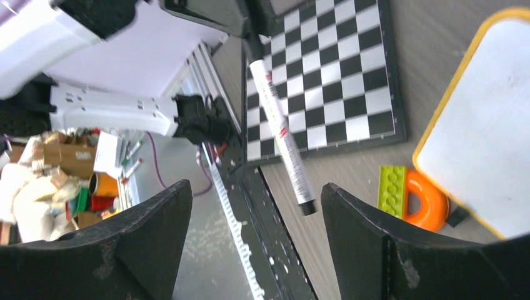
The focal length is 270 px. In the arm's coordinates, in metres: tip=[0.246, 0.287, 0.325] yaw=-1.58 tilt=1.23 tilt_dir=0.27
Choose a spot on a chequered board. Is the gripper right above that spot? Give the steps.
Chequered board: at (328, 57)
Going straight down, the gripper lands at: (393, 209)
Offset right in the image ≈ -0.066 m
Offset up in the image ≈ 0.262 m
Image right, in the arm's axes = (cos(yaw), sin(yaw)) = (cos(-1.58), sin(-1.58)) = (-0.009, -1.000)
Image up, in the arm's axes = (-sin(yaw), cos(yaw)) = (1.000, -0.009)
Move = offset right × image right + offset up × image up = -0.066 × (-0.009, -1.000) + 0.262 × (1.000, -0.009) = (0.263, 0.064) m
Target = tip + move = (0.246, 0.287) + (0.263, 0.064) = (0.509, 0.351) m
Length of the move = √(0.263² + 0.064²) = 0.271 m
Lined up (within 0.02 m)? 0.271 ≥ 0.02, so no
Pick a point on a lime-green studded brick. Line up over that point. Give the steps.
Lime-green studded brick: at (390, 199)
Going straight down, the gripper lands at: (393, 209)
Offset right in the image ≈ 0.006 m
Offset up in the image ≈ 0.012 m
Image right, in the arm's axes = (cos(yaw), sin(yaw)) = (cos(-1.58), sin(-1.58)) = (-0.009, -1.000)
Image up, in the arm's axes = (-sin(yaw), cos(yaw)) = (1.000, -0.009)
Move = offset right × image right + offset up × image up = 0.006 × (-0.009, -1.000) + 0.012 × (1.000, -0.009) = (0.012, -0.006) m
Target = tip + move = (0.246, 0.287) + (0.012, -0.006) = (0.258, 0.281) m
Length of the move = √(0.012² + (-0.006)²) = 0.013 m
Already lined up (within 0.02 m)? 0.013 < 0.02, so yes
